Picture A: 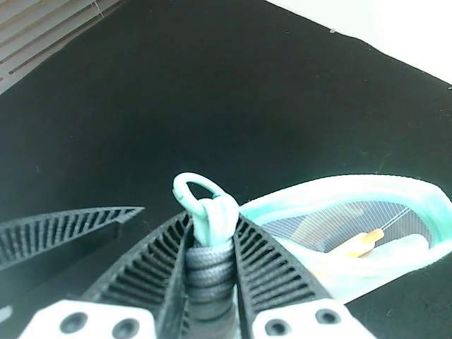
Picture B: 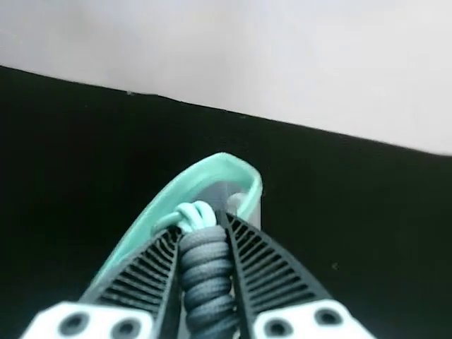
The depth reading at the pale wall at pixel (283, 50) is 39.1 centimeters.
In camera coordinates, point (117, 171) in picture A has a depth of 42.7 centimeters.
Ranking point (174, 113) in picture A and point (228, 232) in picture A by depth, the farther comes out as point (174, 113) in picture A.
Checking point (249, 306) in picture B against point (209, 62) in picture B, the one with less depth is point (249, 306) in picture B.
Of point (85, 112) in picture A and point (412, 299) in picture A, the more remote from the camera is point (85, 112) in picture A.
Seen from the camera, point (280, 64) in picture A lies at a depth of 48.7 centimeters.
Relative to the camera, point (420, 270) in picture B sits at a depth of 34.7 centimeters.
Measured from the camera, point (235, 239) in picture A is 10.9 centimeters away.
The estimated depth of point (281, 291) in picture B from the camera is 8.7 centimeters.
